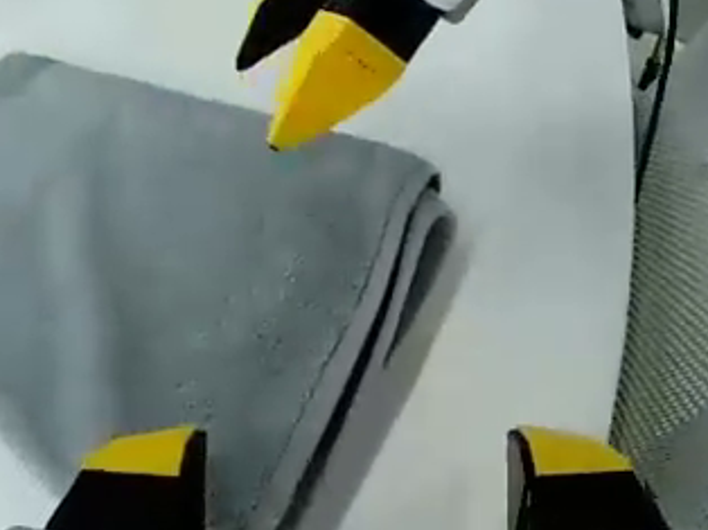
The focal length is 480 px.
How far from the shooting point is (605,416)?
0.15 meters

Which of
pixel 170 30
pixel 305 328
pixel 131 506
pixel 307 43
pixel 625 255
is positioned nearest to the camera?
pixel 131 506

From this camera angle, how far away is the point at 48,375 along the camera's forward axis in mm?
157

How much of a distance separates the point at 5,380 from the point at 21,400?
0.052ft

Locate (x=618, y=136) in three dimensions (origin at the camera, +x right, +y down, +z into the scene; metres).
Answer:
(0.151, -0.071, 0.236)

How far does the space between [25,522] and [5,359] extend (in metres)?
0.07

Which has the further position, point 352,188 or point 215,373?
point 352,188

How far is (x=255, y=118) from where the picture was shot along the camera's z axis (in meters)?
0.22

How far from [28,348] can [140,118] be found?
13.5 cm

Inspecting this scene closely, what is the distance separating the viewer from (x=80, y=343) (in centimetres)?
16.3

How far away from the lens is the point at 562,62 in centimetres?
28.2

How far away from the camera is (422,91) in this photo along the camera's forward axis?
0.26 meters

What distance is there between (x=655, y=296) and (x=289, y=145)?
0.16 m

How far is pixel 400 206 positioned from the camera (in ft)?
0.61

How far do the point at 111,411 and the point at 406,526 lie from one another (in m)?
0.10

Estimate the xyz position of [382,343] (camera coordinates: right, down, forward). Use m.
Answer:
(0.010, 0.028, 0.168)

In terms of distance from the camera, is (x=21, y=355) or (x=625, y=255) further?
(x=625, y=255)

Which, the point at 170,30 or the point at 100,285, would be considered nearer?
the point at 100,285

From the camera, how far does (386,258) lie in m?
0.17

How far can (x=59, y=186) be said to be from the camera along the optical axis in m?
0.22

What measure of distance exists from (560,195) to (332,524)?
173 millimetres

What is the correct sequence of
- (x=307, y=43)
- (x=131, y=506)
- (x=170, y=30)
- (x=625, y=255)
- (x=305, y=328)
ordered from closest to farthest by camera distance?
(x=131, y=506) → (x=307, y=43) → (x=305, y=328) → (x=625, y=255) → (x=170, y=30)

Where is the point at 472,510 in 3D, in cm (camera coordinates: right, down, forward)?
(3.6, 7.8, 13.3)
